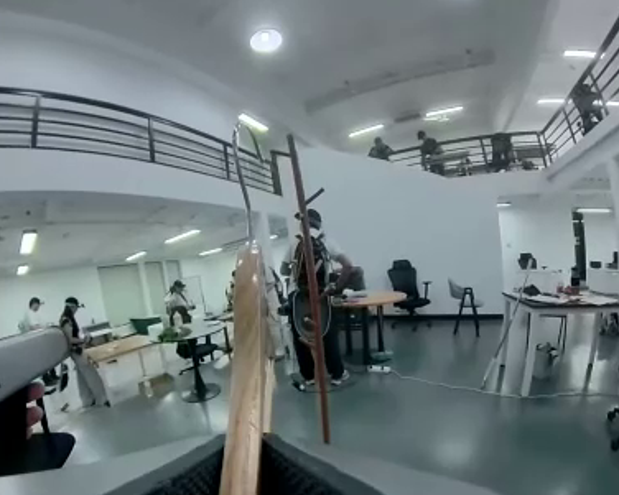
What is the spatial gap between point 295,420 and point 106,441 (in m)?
1.94

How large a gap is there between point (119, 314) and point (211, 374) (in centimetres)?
415.1

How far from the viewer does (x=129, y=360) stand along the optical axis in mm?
3421

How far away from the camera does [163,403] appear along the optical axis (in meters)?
2.21

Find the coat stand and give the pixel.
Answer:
[313, 291]

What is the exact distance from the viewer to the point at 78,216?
2942mm

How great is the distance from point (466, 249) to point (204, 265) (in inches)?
230.22

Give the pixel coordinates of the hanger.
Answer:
(239,449)

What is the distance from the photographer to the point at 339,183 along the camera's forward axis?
5488 millimetres

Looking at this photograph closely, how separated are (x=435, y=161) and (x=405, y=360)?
4.64 metres

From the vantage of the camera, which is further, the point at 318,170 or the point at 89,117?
the point at 318,170

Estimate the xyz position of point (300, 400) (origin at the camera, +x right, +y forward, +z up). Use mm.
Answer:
(-31, 2168, -1494)

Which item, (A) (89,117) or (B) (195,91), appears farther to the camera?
(B) (195,91)

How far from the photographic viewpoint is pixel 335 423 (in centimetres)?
170.1

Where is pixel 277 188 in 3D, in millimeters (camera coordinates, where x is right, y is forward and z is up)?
(-700, 5807, 1371)

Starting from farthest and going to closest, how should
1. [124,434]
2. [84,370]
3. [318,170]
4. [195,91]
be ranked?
[318,170]
[195,91]
[84,370]
[124,434]

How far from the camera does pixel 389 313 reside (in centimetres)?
531.1

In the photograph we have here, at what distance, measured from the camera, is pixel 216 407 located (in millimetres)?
2120

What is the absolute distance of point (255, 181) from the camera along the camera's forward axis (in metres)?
5.22
